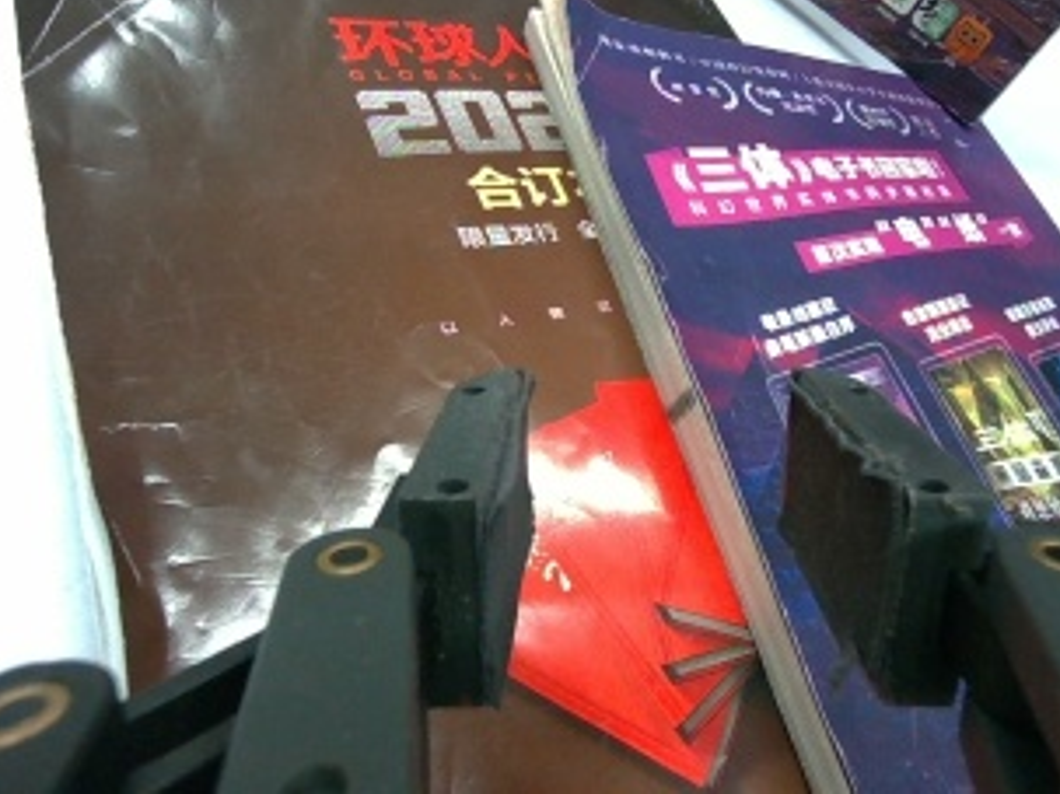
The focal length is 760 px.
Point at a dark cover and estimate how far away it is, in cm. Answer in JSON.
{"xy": [323, 229], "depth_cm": 16.1}
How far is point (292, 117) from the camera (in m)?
0.174
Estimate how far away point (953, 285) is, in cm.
22.1
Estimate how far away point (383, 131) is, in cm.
18.2
